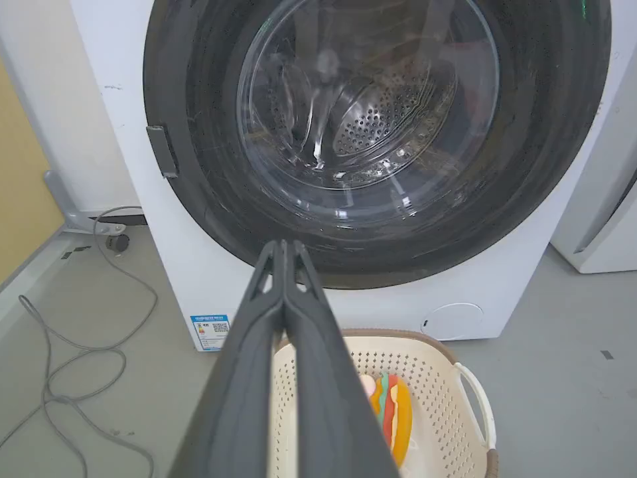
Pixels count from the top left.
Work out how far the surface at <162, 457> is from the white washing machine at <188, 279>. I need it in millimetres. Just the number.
305
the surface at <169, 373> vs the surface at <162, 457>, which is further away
surface at <169, 373>
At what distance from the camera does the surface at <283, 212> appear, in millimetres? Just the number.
460
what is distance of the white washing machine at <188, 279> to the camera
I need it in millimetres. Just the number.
527
